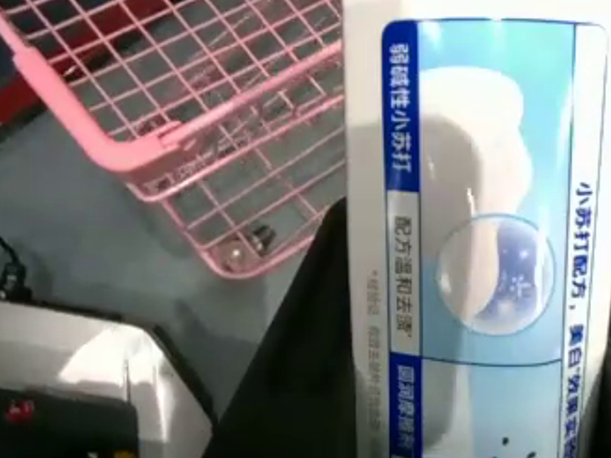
[INFO] pixel x=12, y=449/pixel x=280, y=250 farther from lens: pixel x=280, y=250
[INFO] camera-to-pixel x=209, y=250 distance: 103.1cm
[INFO] farthest of pixel x=17, y=129 and pixel x=51, y=399: pixel x=17, y=129
